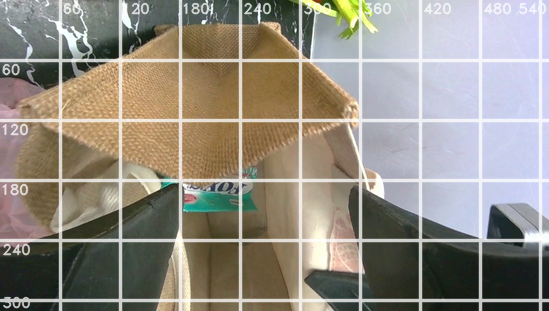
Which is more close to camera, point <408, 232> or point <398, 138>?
Point <408, 232>
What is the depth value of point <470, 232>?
About 50.2 cm
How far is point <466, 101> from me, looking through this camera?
About 45.2 cm
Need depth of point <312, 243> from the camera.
About 22.1 cm
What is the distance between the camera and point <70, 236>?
About 7.9 cm
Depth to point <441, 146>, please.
About 49.2 cm
